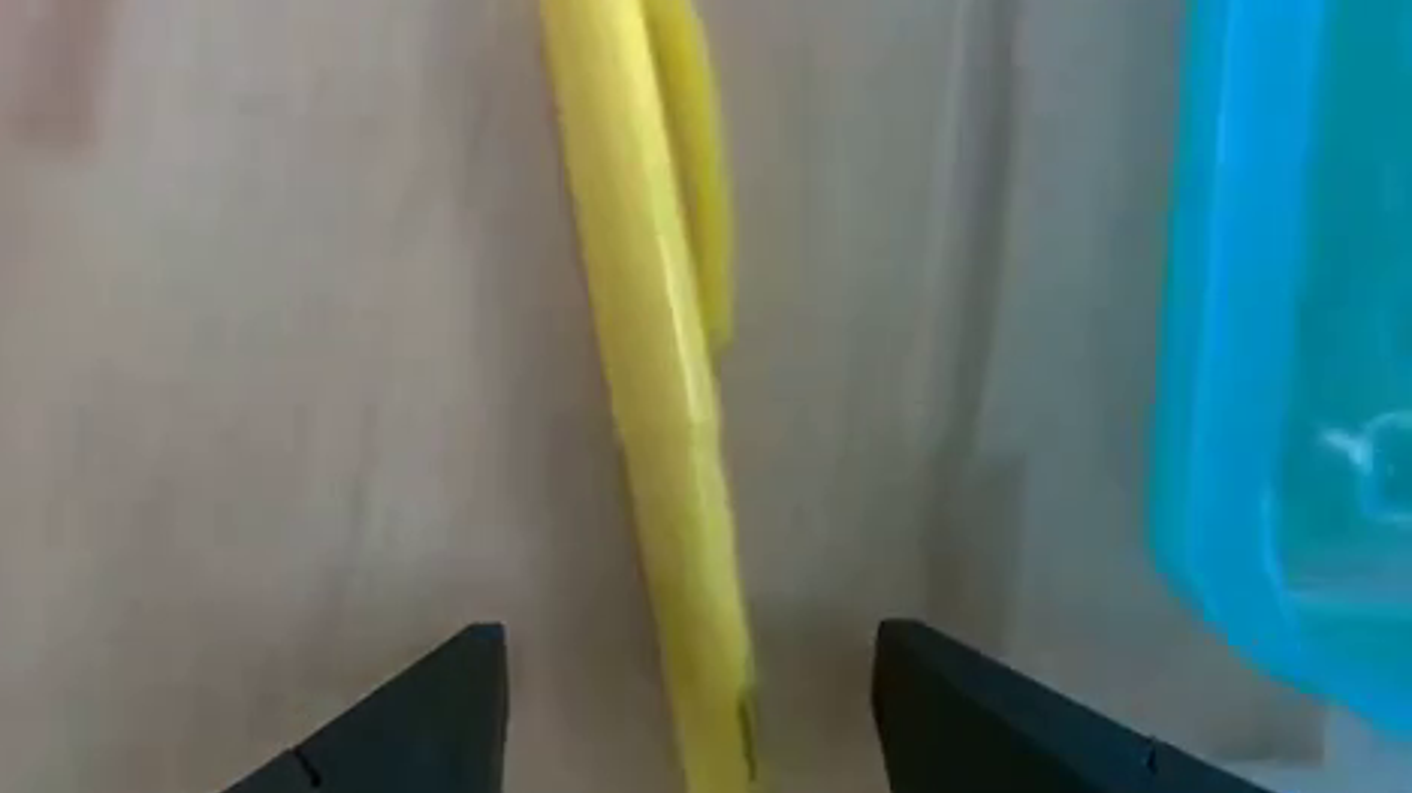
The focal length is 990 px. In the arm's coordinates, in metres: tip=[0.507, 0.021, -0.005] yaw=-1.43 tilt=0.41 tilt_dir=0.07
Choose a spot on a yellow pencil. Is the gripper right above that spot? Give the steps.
Yellow pencil: at (671, 486)
Where the gripper would land: (715, 679)
Gap right in the image ≈ -0.005 m
Gap up in the image ≈ 0.021 m
Image right, in the arm's axes = (cos(yaw), sin(yaw)) = (cos(-1.43), sin(-1.43)) = (0.140, -0.990)
Image up, in the arm's axes = (-sin(yaw), cos(yaw)) = (0.990, 0.140)
Move = gap right × image right + gap up × image up = -0.005 × (0.140, -0.990) + 0.021 × (0.990, 0.140) = (0.020, 0.008) m
New position = tip + move = (0.507, 0.021) + (0.020, 0.008) = (0.527, 0.029) m
Length of the move = √(0.020² + 0.008²) = 0.022 m
Lined up (within 0.02 m)? 0.022 ≥ 0.02, so no
